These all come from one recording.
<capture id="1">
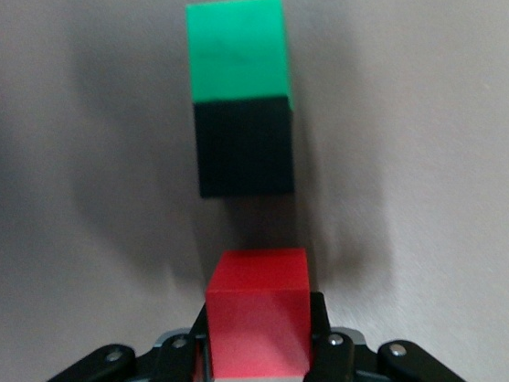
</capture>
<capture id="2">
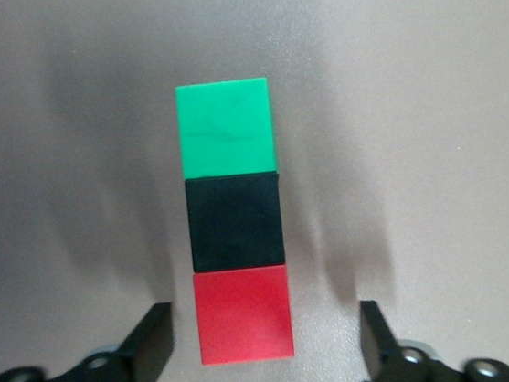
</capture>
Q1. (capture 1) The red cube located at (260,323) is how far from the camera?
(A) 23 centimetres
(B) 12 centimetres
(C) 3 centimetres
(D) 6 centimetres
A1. B

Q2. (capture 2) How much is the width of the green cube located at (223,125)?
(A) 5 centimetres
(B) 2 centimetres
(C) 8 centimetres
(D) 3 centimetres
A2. D

